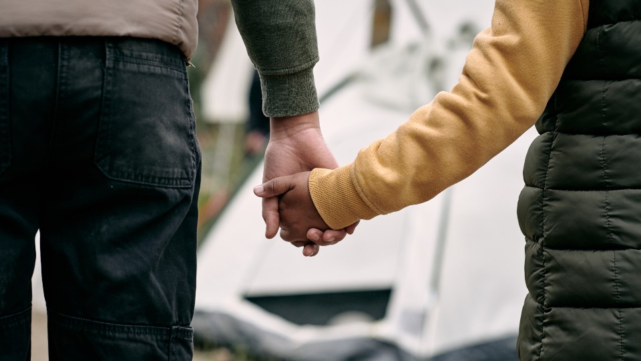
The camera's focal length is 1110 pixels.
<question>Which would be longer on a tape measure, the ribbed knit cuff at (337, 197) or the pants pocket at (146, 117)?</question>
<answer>pants pocket</answer>
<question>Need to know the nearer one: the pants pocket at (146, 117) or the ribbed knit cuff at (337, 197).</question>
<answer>pants pocket</answer>
